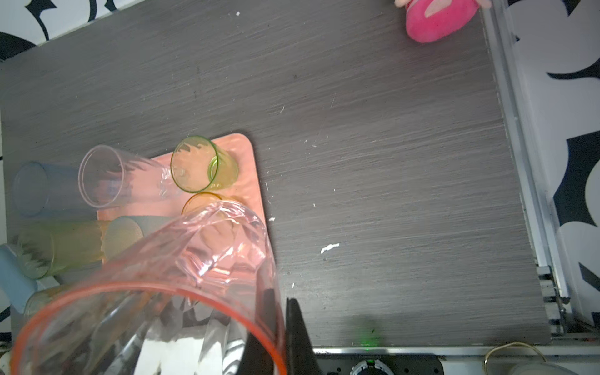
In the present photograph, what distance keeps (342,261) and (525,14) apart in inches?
18.19

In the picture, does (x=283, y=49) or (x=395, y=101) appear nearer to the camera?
(x=395, y=101)

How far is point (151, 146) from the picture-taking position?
456mm

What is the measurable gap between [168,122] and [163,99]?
0.050 meters

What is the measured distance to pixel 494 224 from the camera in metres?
0.307

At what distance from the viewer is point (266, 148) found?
39.5 centimetres

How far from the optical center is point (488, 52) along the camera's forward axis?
317 millimetres

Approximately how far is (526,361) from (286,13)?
2.097 feet

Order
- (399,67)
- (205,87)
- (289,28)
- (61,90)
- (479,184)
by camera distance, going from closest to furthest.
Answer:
1. (479,184)
2. (399,67)
3. (289,28)
4. (205,87)
5. (61,90)

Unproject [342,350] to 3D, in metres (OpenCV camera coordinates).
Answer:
(0.091, 0.251, 0.348)

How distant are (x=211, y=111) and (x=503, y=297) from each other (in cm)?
56.4

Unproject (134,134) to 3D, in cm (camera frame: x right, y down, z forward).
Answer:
(-34.3, -11.4, 46.8)

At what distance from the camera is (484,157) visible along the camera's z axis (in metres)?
0.313

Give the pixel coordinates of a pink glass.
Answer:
[162,292]

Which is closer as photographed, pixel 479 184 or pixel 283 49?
pixel 479 184

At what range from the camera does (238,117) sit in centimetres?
41.0

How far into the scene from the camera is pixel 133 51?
47.7 cm

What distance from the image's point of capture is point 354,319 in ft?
1.135
